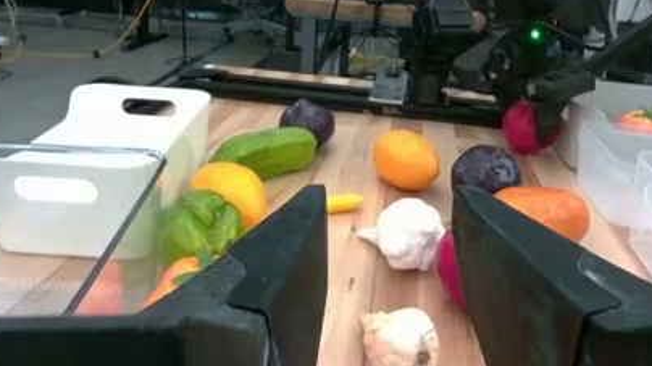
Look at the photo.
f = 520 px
After spinning the image a half circle, would the orange fruit at <547, 203> lie right or left of centre? Left.
If the gripper drifted off the produce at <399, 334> and ended up over the orange fruit at <547, 203>, which way did it drift, left or right? Right.
